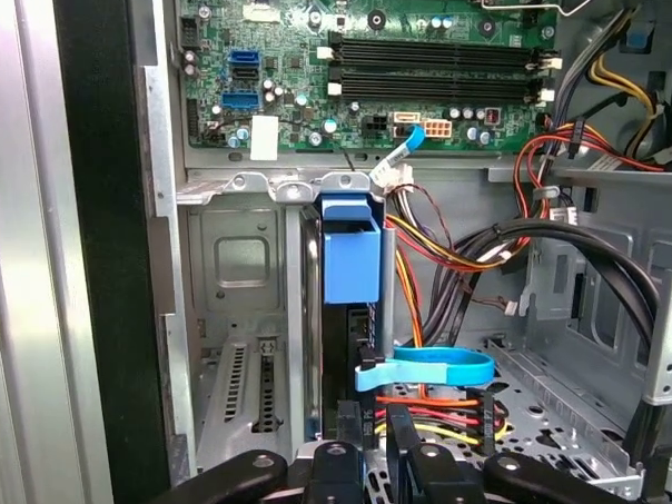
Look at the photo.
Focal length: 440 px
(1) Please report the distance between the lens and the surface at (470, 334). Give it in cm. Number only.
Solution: 35.1
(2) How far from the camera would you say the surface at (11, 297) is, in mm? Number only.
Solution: 299
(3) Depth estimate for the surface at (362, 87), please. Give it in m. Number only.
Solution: 0.280
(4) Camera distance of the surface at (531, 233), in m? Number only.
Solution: 0.266
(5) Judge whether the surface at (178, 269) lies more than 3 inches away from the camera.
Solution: Yes
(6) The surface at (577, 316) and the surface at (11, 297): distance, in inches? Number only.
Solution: 16.5
